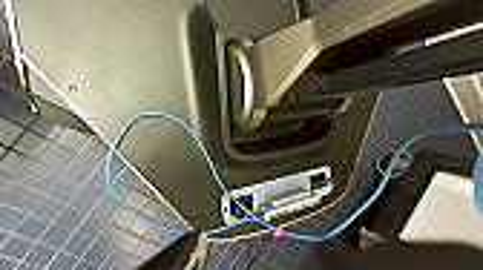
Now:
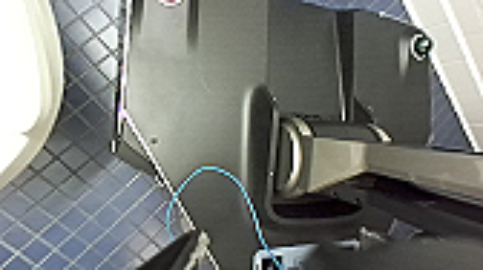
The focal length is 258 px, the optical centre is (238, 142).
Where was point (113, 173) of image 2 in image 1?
[58, 142]
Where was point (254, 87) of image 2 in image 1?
[190, 8]
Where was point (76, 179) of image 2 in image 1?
[14, 155]
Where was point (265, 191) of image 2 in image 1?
[220, 128]
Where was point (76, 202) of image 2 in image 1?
[21, 180]
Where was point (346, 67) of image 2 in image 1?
out of view
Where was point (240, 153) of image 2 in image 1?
[185, 91]
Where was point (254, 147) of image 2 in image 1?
[200, 82]
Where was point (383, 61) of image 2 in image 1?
out of view
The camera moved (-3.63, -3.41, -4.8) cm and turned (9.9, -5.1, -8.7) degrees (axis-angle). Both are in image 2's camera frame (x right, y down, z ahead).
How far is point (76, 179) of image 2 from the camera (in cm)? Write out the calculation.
In image 1: (14, 155)
Lens distortion: small
Corrected for the turn = (14, 155) rotated by (-9.9, 5.1, 8.7) degrees = (46, 167)
Shift in x = 46 - 76 = -30 px
Pixels from centre = 46 - 238 = -192 px
Depth = (focal length * move right - pixels from centre * move ahead) / shift = (258 * (-3.63) - (-192) * (-4.8)) / (-30) = (-936.54 - 921.6) / (-30) = -1858.14 / (-30) = 61.9 cm
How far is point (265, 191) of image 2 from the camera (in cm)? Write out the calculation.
In image 1: (220, 128)
Lens distortion: small
Corrected for the turn = (220, 128) rotated by (-9.9, 5.1, 8.7) degrees = (242, 172)
Shift in x = 242 - 265 = -23 px
Pixels from centre = 242 - 238 = 4 px
Depth = (focal length * move right - pixels from centre * move ahead) / shift = (258 * (-3.63) - 4 * (-4.8)) / (-23) = (-936.54 - (-19.2)) / (-23) = -917.34 / (-23) = 39.9 cm
